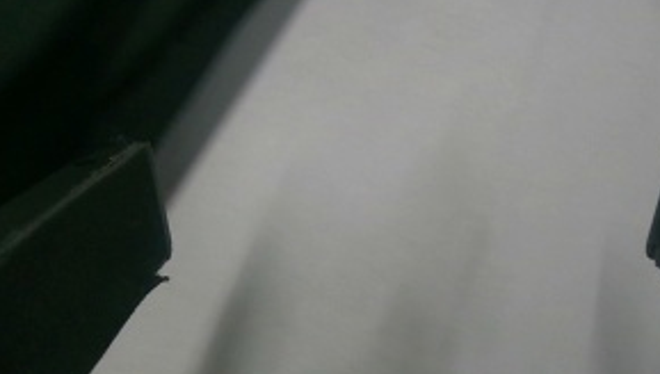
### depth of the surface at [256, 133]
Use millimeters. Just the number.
150

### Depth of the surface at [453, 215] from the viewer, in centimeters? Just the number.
14.0

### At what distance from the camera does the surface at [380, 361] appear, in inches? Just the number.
4.9

